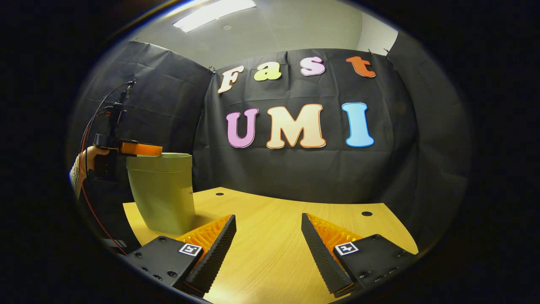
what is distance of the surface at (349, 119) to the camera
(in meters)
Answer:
0.605 m, roughly.
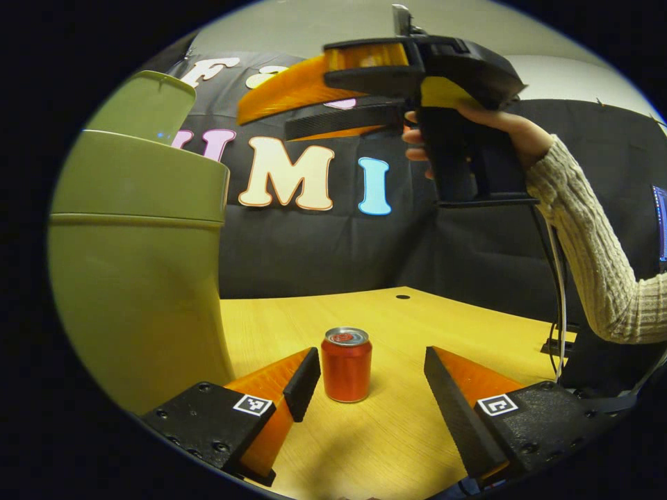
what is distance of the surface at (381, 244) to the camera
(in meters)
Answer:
0.918 m, roughly.
